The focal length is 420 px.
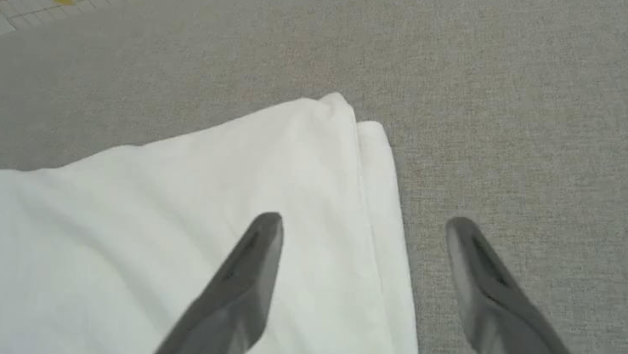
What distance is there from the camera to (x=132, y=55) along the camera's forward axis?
0.39 metres

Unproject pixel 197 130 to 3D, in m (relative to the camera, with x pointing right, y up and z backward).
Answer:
(-0.081, 0.032, -0.305)

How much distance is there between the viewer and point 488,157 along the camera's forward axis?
219 millimetres

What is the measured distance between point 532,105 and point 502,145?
32 millimetres

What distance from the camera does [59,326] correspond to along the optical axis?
10.19 inches

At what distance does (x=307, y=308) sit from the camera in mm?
201

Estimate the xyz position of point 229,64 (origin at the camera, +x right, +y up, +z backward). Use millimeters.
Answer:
(-64, 88, -336)

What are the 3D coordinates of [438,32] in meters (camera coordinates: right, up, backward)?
(0.085, 0.098, -0.281)

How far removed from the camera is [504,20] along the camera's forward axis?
0.886 feet

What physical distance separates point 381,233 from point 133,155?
19.0 centimetres

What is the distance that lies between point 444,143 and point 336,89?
0.09m

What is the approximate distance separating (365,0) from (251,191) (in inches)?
7.32

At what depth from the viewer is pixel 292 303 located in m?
0.20

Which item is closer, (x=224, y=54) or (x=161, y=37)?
(x=224, y=54)

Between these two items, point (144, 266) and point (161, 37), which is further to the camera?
point (161, 37)

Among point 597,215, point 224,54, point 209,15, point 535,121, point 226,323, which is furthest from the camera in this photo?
point 209,15

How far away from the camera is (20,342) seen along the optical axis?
263mm

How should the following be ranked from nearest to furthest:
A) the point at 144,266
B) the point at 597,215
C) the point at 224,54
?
the point at 597,215, the point at 144,266, the point at 224,54

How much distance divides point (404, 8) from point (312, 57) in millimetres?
78

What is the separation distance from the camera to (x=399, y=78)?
26.9cm

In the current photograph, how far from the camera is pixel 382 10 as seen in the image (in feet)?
1.03

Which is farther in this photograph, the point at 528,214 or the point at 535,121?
the point at 535,121

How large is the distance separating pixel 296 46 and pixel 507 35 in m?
0.15
